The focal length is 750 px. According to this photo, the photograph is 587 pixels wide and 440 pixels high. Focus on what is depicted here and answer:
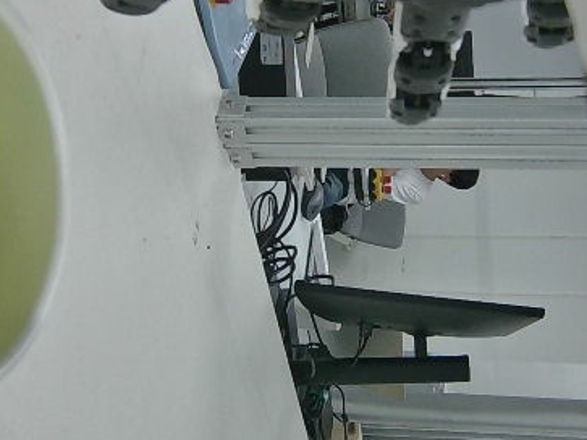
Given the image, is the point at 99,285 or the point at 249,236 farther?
the point at 249,236

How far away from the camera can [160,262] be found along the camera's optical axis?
0.520m

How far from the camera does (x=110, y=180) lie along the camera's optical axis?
436mm

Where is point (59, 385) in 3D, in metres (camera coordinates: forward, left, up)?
(0.385, 0.116, -0.082)

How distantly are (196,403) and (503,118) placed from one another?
348 mm

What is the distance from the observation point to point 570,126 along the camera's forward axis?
62.3cm

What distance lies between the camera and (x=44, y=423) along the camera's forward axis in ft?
1.224

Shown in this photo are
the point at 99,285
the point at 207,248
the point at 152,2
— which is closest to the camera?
the point at 152,2

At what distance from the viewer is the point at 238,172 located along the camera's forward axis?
0.707 metres

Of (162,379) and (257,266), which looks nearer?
(162,379)

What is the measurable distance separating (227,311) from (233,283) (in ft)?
0.107

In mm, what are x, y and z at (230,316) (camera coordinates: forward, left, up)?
(688, 57, -87)

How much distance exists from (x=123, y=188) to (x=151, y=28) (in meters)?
0.113

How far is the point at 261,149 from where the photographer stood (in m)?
0.670

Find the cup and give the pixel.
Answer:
(46, 235)

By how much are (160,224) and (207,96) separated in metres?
0.146

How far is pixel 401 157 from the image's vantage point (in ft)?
2.157

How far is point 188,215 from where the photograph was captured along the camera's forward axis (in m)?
0.573
